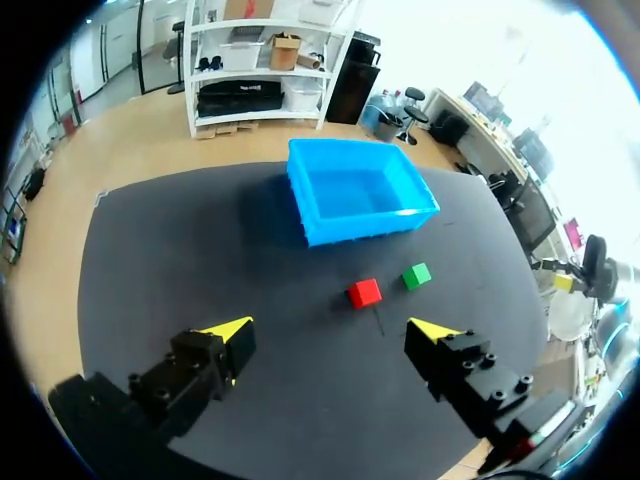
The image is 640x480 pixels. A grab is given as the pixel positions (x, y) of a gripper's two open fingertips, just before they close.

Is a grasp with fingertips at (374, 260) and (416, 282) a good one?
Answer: No

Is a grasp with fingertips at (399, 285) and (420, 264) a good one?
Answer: Yes

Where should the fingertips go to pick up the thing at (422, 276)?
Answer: [[392, 266], [431, 289]]

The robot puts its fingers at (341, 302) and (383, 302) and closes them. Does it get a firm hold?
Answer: Yes

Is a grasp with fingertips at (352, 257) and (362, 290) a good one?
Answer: No

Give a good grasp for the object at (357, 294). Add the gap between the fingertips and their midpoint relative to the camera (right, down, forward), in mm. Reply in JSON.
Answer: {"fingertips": [[358, 324], [363, 269]], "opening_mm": 81, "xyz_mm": [44, 71, 280]}

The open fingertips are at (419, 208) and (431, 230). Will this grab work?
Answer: No

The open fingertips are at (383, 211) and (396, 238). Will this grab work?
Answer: Yes

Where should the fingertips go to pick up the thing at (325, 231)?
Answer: [[317, 252], [331, 214]]

